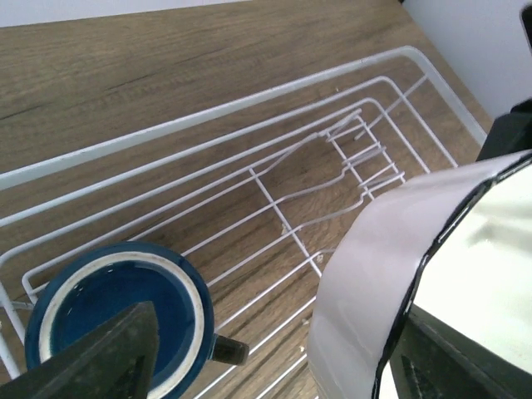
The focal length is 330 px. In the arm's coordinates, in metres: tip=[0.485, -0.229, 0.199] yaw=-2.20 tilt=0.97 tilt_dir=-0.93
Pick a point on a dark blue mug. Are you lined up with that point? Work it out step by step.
Dark blue mug: pixel (117, 276)
Going straight down, the gripper lands at: (208, 339)
Error right in the picture ≈ -0.047 m
Error up in the picture ≈ 0.027 m
Picture right, in the arm's axes = (cos(yaw), sin(yaw)) = (cos(-2.20), sin(-2.20)) = (-0.589, -0.808)
Picture up, in the arm's axes = (-sin(yaw), cos(yaw)) = (0.808, -0.589)
Move = error right × picture right + error up × picture up = -0.047 × (-0.589, -0.808) + 0.027 × (0.808, -0.589) = (0.049, 0.022) m
Goal = tip + move = (0.485, -0.229) + (0.049, 0.022) = (0.534, -0.207) m
Distance to move = √(0.049² + 0.022²) = 0.054 m
Lined up (within 0.02 m)? 0.054 ≥ 0.02, so no
